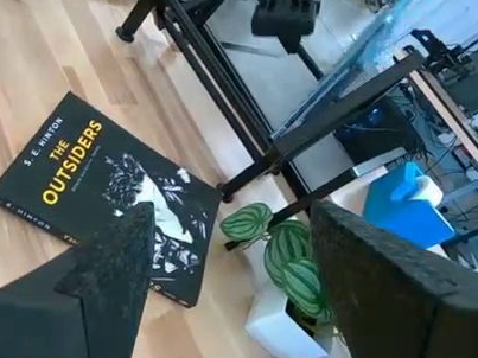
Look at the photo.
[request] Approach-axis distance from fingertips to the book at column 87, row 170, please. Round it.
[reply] About 10 in
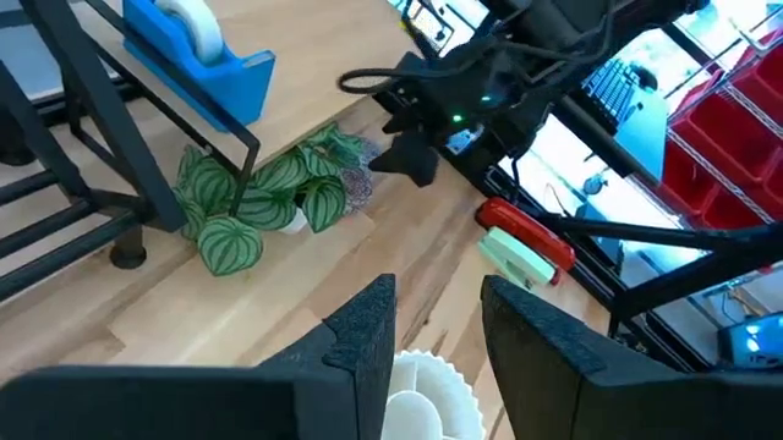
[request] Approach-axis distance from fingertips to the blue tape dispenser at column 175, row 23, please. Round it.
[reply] About 8 in
